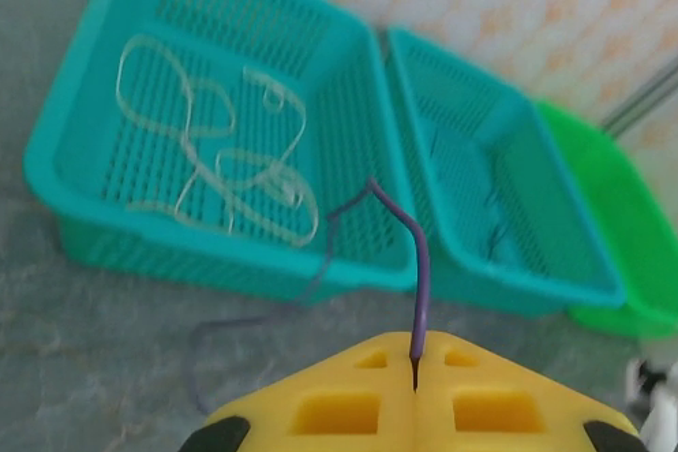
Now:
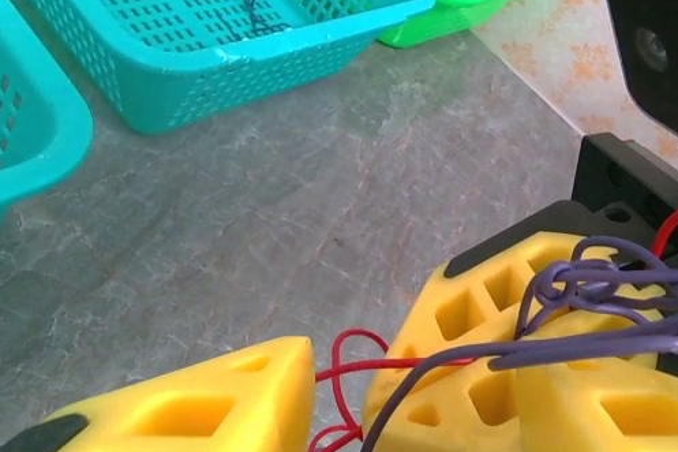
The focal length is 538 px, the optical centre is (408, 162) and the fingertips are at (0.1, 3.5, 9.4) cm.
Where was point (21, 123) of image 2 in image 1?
[387, 251]
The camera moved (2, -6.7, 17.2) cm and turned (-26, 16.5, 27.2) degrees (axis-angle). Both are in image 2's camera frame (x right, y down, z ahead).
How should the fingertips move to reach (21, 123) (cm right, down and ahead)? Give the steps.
Same point in image 1: (387, 251)
Lens distortion: small
Without the rotation = (387, 251) rotated by (26, -16.5, -27.2) degrees = (213, 47)
Shift in x = 213 - 21 = 192 px
Pixels from centre = 213 - 408 = -195 px
Depth = (focal length × move right - pixels from centre × move ahead) / shift = (538 × 2 - (-195) × 17.2) / 192 = (1076 - (-3354)) / 192 = 4430 / 192 = 23.1 cm
Right of the camera ≈ -16.8 cm
Down from the camera ≈ -1.7 cm
From the fingertips = (right, down, depth) - fingertips = (-16.8, -1.7, 23.1) - (0.1, 3.5, 9.4) = (-16.9, -5.2, 13.7) cm
Between the fingers? no
